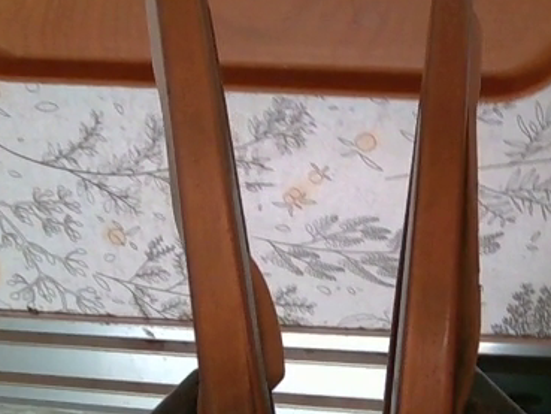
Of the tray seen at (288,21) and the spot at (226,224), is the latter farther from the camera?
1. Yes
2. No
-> 2
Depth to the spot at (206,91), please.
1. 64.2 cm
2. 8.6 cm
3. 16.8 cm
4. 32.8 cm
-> 2
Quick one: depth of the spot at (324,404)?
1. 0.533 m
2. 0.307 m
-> 2
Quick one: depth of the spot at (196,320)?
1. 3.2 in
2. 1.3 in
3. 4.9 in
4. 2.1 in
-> 1
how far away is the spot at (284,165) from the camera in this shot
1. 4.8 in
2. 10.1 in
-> 2
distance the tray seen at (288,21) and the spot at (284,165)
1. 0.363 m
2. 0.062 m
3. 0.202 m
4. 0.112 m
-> 2
